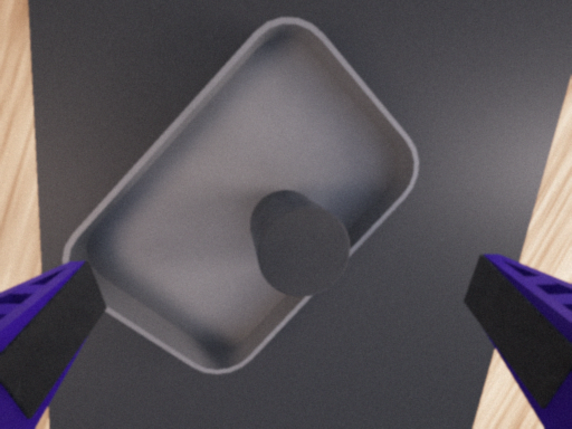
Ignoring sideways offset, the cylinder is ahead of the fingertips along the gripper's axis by 2.8 cm.
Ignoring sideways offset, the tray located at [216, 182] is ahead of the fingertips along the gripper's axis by 6.9 cm.
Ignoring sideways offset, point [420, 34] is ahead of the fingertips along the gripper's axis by 10.6 cm.
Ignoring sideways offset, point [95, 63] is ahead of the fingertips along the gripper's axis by 7.8 cm.
